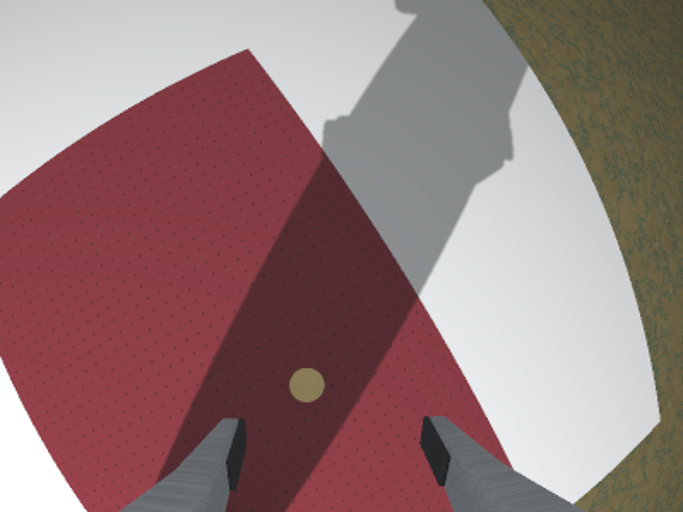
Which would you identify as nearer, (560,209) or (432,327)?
(432,327)

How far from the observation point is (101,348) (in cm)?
24.3

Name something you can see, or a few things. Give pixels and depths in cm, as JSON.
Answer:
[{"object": "coin", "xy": [307, 384], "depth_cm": 26.4}]

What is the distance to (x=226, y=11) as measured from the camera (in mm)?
317

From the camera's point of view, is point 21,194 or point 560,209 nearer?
point 21,194

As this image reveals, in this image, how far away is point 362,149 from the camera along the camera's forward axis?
1.015 feet

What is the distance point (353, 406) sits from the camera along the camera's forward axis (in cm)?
26.9

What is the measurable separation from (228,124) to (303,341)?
180 mm

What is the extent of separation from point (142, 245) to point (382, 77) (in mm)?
248

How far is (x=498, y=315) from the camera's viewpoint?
11.98 inches

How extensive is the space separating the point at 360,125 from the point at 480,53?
17.5 centimetres

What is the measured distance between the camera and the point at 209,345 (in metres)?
0.259

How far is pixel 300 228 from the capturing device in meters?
0.287

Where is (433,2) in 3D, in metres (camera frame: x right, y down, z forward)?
(0.107, -0.280, 0.365)

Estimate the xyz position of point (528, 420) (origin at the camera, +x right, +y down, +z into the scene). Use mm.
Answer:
(165, 138, 293)

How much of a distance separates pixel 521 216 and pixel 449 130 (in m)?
0.099

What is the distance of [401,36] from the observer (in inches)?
13.54
